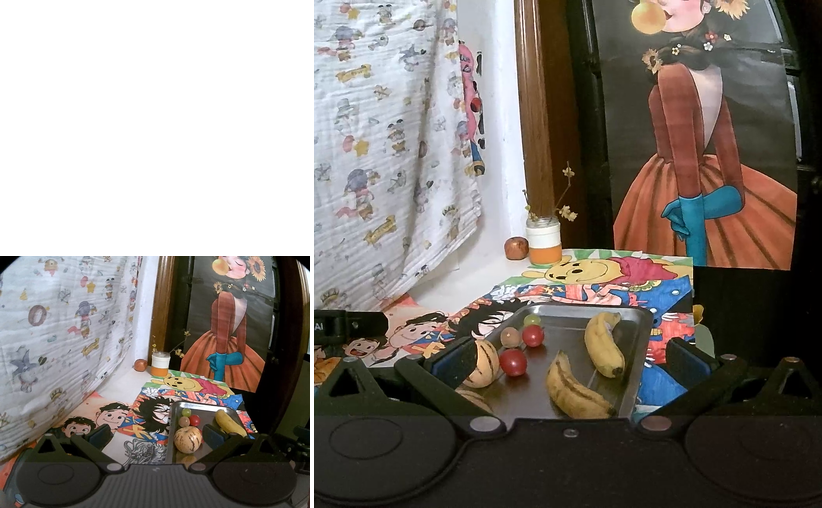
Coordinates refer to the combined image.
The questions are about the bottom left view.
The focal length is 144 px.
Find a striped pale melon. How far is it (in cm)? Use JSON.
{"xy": [187, 440], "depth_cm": 24.5}
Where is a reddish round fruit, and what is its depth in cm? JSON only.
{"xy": [140, 365], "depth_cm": 68.4}
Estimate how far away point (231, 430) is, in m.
0.30
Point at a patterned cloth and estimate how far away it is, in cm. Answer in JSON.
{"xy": [58, 333], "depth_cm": 20.1}
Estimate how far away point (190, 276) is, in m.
0.70
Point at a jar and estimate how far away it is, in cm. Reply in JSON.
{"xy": [160, 365], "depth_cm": 63.7}
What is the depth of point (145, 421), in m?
0.35
